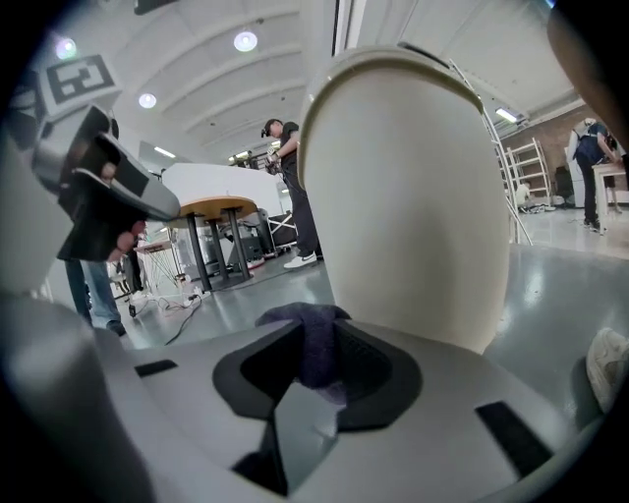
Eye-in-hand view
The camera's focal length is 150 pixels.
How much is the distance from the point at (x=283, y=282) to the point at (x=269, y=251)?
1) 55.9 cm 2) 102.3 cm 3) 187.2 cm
3
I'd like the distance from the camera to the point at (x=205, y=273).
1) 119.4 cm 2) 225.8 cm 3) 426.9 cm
1
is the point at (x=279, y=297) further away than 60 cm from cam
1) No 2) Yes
2
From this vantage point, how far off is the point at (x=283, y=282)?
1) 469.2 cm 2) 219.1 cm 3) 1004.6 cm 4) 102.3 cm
4
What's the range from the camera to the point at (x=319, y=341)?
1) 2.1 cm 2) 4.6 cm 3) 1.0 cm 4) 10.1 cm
4
